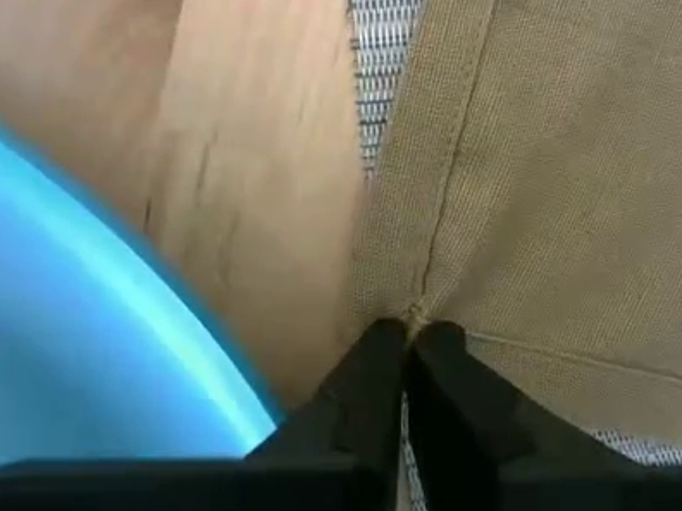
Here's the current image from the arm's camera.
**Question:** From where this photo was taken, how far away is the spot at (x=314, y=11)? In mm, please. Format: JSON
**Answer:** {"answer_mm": 96}

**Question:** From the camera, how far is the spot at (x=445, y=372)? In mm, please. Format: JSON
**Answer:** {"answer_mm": 81}

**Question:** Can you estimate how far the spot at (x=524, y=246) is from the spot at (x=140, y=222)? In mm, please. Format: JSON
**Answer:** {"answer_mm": 70}

